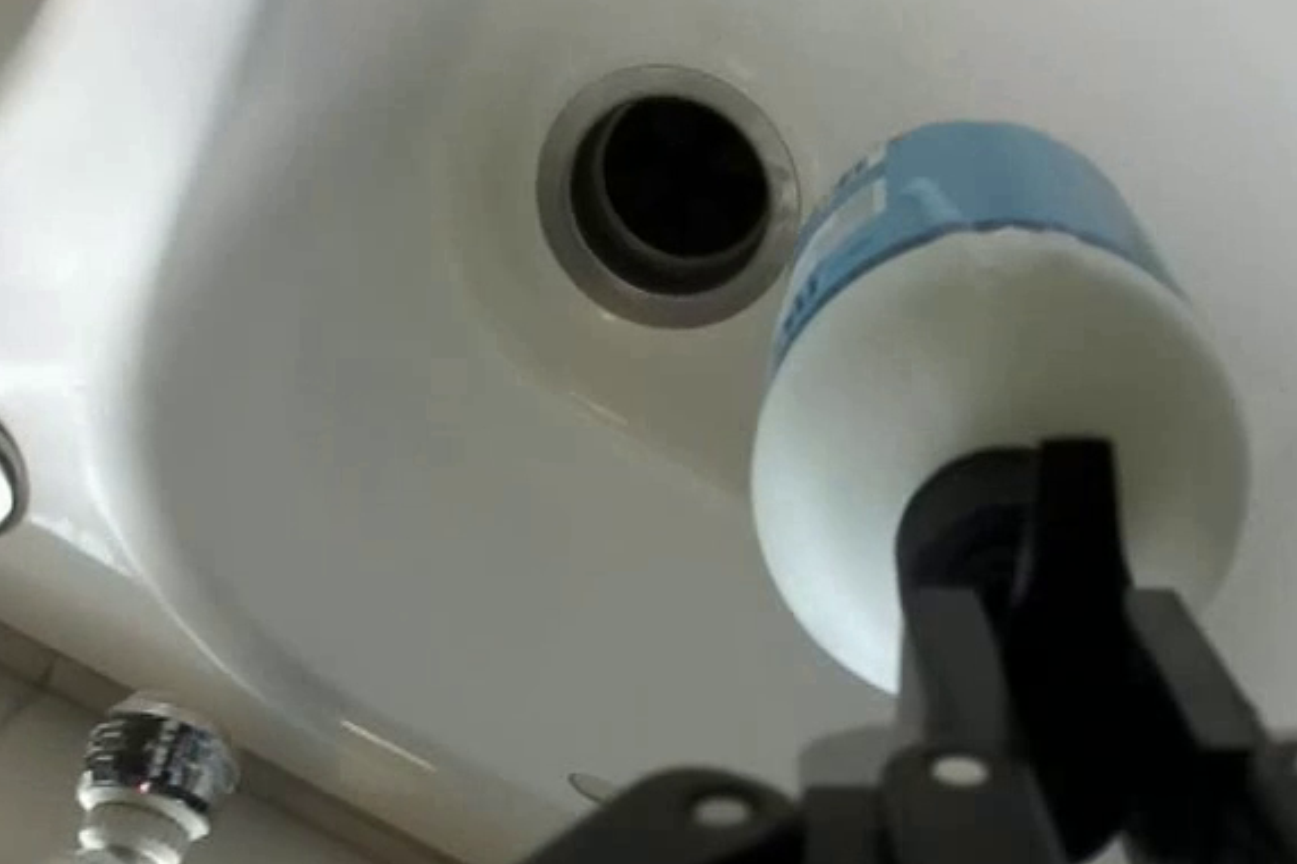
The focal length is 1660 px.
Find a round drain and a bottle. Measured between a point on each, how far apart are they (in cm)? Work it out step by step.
Round drain: pixel (665, 162), depth ≈ 71.6 cm
Bottle: pixel (987, 325), depth ≈ 18.6 cm
Offset in the image plane ≈ 14.6 cm
Depth offset = 71.6 - 18.6 = 53.0 cm
Distance = sqrt(offset in the image plane^2 + depth offset^2) = sqrt(14.6^2 + 53.0^2) = 55.0 cm
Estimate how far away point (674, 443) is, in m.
0.760
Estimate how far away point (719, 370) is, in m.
0.743
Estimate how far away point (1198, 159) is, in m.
0.661
